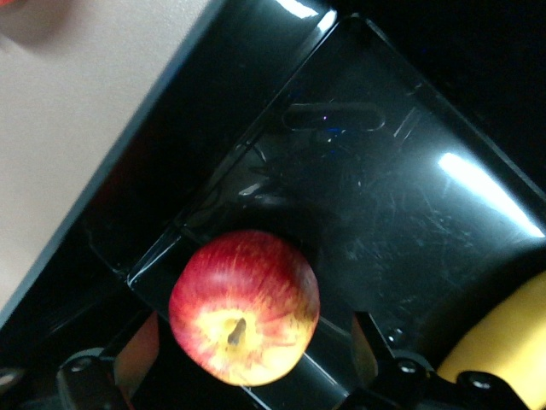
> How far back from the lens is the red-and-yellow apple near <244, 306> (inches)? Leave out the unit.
5
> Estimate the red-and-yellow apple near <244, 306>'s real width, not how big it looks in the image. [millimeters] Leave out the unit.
66
